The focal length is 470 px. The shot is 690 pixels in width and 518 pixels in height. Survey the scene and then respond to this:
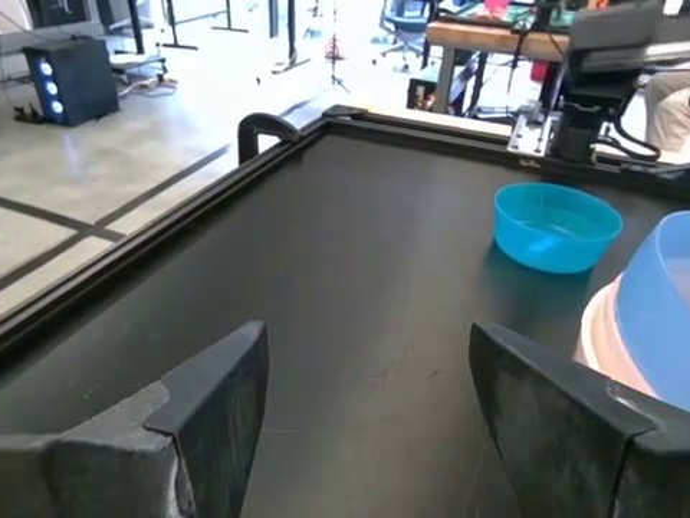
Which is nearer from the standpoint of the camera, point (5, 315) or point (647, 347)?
point (647, 347)

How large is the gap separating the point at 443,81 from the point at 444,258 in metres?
1.520

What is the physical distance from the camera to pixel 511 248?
451mm

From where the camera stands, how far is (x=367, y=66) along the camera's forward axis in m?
3.798

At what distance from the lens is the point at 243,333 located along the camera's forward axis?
0.098 meters

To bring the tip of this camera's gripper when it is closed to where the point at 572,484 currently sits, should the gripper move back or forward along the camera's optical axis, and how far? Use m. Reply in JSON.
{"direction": "back", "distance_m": 0.039}

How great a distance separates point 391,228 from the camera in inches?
19.54

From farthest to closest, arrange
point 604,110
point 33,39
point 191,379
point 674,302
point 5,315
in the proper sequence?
point 33,39
point 604,110
point 5,315
point 674,302
point 191,379

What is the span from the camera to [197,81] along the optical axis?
374.9 centimetres

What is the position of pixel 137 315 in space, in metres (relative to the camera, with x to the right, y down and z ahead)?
(-0.167, 0.046, 0.366)

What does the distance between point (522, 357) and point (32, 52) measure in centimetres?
335.8

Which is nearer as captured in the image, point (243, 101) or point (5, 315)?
point (5, 315)

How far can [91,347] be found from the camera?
33.3 centimetres

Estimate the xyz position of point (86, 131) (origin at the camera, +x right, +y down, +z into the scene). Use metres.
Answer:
(-1.576, -0.777, 2.765)

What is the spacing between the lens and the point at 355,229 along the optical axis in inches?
19.30

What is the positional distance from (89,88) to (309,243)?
3048 millimetres

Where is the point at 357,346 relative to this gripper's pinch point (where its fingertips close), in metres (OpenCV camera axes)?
(0.003, 0.045, 0.240)

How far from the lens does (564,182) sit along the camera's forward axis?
2.008ft

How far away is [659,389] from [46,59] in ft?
10.667

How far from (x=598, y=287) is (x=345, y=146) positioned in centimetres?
39.5

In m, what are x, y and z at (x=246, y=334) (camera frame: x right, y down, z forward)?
(-0.021, 0.016, 0.097)

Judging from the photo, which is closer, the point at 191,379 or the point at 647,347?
the point at 191,379

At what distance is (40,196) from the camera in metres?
2.079

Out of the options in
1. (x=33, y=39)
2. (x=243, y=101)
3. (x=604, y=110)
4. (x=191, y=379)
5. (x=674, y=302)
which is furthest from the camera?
(x=243, y=101)

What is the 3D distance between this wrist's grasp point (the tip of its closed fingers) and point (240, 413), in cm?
3.7

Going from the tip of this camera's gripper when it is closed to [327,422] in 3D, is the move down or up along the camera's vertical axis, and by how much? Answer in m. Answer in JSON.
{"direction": "down", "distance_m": 0.083}

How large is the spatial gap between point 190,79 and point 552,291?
3.961 meters
